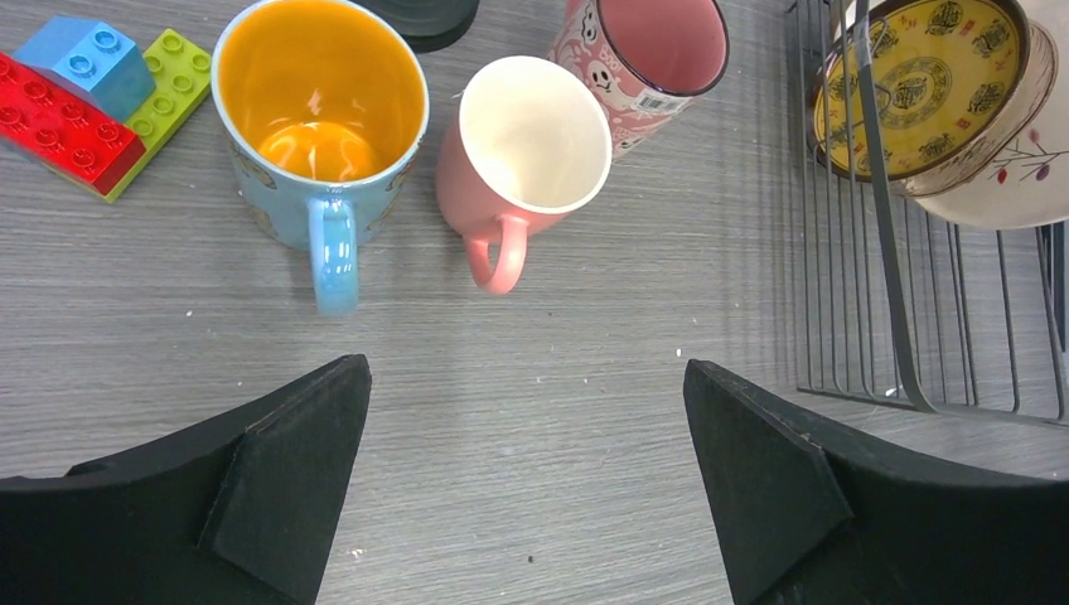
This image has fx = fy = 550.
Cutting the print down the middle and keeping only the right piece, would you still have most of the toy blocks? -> No
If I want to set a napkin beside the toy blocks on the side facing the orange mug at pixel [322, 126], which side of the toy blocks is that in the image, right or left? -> Right
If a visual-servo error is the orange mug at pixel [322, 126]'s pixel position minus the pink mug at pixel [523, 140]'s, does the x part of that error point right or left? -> Left
